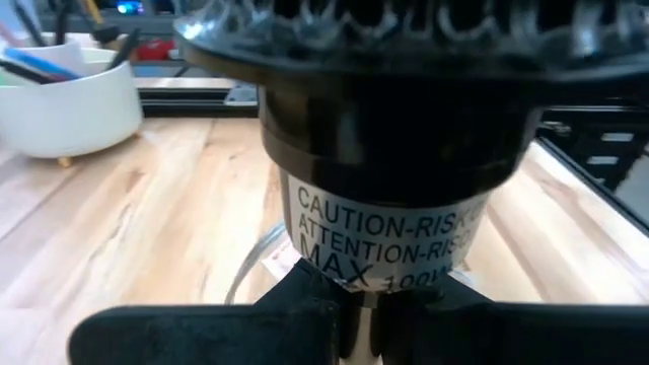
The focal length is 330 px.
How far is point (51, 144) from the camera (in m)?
0.347
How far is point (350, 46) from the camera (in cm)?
4.4
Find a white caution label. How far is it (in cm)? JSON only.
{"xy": [383, 248], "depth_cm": 5.9}
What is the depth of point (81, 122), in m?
0.351
